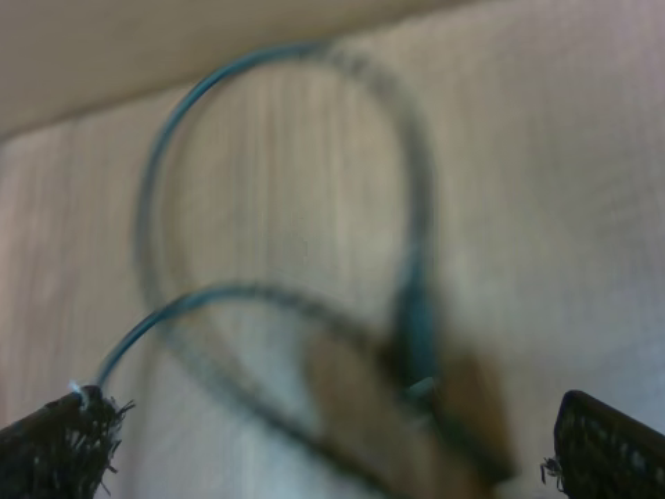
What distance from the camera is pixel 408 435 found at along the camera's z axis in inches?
5.44

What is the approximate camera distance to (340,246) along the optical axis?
6.16 inches

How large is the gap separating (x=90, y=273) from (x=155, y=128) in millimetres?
68

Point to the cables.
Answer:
(416,237)

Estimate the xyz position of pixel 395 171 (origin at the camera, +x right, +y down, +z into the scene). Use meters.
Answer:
(0.022, -0.027, 0.154)

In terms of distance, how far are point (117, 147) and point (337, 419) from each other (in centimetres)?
15.0

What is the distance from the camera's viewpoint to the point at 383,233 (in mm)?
152

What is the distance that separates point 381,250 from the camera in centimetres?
15.1

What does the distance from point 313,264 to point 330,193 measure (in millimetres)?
26

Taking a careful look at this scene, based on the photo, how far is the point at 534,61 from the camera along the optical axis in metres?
0.14

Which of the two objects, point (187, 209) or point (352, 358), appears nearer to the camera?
point (352, 358)

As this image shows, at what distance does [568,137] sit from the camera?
136 millimetres

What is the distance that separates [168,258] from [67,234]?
5.8cm

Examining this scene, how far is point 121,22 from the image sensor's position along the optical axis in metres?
0.16

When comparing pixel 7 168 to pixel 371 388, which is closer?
pixel 371 388

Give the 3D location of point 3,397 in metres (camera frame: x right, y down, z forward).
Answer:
(-0.144, 0.065, 0.198)

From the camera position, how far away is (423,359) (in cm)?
14.0

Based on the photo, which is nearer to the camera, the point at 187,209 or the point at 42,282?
the point at 187,209
